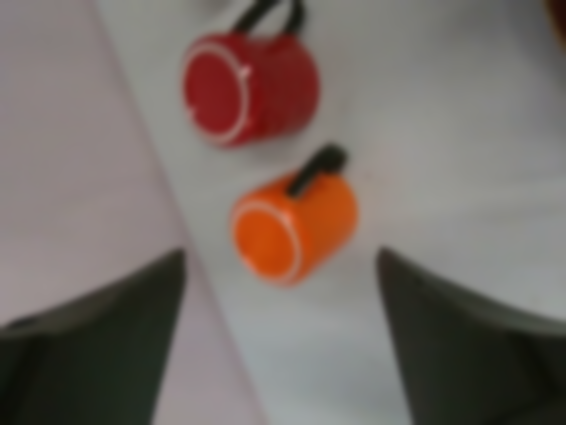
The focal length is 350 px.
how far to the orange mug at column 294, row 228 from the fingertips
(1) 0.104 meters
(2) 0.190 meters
1
